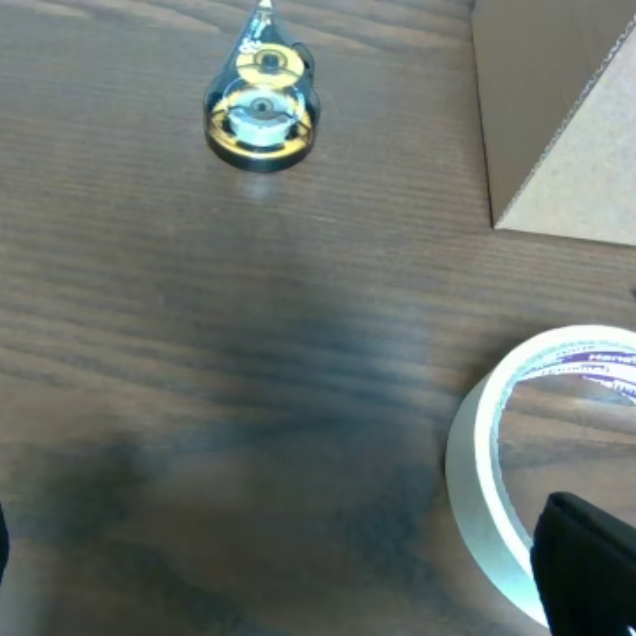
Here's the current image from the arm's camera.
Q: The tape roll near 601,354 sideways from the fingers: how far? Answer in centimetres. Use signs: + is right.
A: 10.8
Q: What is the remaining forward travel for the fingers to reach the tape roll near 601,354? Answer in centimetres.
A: 8.8
